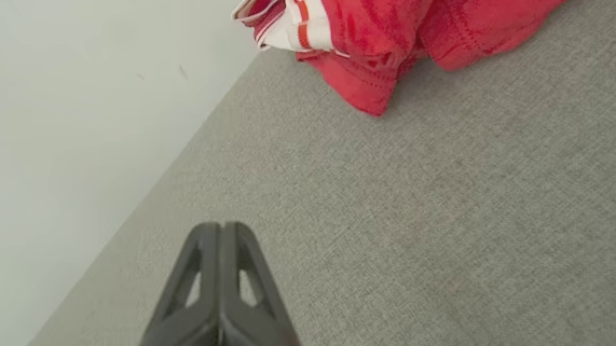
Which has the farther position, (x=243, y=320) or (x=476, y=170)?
(x=476, y=170)

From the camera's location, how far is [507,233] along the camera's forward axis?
19.0cm

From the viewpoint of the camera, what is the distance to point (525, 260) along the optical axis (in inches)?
7.15

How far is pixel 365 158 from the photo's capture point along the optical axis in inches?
10.09

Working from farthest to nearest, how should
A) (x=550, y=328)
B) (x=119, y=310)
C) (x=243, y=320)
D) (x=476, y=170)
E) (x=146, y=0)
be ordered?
(x=146, y=0), (x=119, y=310), (x=476, y=170), (x=550, y=328), (x=243, y=320)

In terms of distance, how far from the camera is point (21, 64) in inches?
20.85

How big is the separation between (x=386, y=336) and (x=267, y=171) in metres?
0.14

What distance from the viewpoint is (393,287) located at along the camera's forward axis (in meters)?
0.21

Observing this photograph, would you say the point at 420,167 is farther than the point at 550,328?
Yes

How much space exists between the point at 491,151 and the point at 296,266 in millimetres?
101

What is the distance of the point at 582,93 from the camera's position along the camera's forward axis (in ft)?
0.64

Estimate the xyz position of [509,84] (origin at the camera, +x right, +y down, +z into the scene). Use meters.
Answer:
(0.077, -0.034, 0.217)

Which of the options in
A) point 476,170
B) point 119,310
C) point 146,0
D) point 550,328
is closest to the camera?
point 550,328

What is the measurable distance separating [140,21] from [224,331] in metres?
0.52

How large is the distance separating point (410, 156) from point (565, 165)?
64mm

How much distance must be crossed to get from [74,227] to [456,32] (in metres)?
0.57

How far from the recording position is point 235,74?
59.3 centimetres

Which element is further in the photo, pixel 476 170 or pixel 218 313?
pixel 476 170

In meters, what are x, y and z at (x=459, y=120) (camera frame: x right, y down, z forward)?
(0.061, -0.021, 0.227)

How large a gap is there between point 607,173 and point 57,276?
26.81 inches

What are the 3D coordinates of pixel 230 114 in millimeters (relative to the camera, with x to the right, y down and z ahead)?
(-59, -44, 398)

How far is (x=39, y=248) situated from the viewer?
65.3cm

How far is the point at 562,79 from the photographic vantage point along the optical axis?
20.3cm
